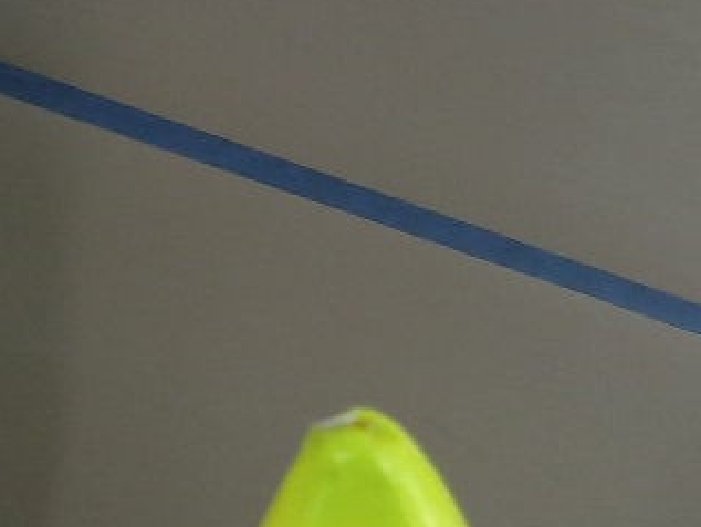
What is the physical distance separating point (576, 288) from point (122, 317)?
5.94 inches

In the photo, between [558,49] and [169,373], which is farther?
[558,49]

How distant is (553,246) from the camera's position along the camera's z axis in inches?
13.86

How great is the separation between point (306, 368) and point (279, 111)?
84 mm

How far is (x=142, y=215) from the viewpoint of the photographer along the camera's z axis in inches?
12.78

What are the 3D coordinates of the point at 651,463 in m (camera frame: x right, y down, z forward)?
(0.101, 0.068, 0.352)

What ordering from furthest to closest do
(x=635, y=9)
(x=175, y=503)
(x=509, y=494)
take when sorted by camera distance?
1. (x=635, y=9)
2. (x=509, y=494)
3. (x=175, y=503)

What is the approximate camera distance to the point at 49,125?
0.32m

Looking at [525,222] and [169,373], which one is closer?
[169,373]

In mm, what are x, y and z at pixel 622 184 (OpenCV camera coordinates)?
(92, -26, 359)

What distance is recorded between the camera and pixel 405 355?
1.109ft

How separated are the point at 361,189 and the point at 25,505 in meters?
0.15

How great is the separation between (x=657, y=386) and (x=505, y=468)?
0.06 meters

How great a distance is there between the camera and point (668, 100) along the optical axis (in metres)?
0.37

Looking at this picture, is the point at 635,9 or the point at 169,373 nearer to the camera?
the point at 169,373

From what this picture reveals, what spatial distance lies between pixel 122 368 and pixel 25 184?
0.213ft

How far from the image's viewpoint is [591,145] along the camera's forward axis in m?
0.36

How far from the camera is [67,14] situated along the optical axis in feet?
1.07

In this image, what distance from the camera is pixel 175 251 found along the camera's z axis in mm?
326

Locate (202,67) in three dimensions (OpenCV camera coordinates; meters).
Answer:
(-0.048, -0.063, 0.333)

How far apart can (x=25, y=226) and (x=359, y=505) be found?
197mm

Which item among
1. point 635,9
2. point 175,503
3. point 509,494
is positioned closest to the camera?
point 175,503

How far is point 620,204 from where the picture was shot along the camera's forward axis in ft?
1.18
